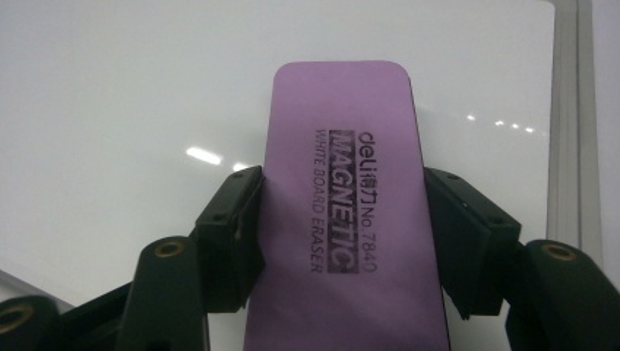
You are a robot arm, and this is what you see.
In camera coordinates, pixel <535, 217> has a depth of 4.9 inches.
Pixel <89, 69> is at a depth of 7.1 inches.
The direct distance between pixel <399, 25> and pixel <92, 101> works out to 6.9 inches.
The distance from the camera to pixel <611, 252> comes out to 4.8 inches.
The range from the camera to pixel <92, 101> is 6.7 inches.
The camera is separated from pixel <399, 25> by 7.1 inches.
In camera coordinates, pixel <505, 91> has a depth of 6.1 inches.
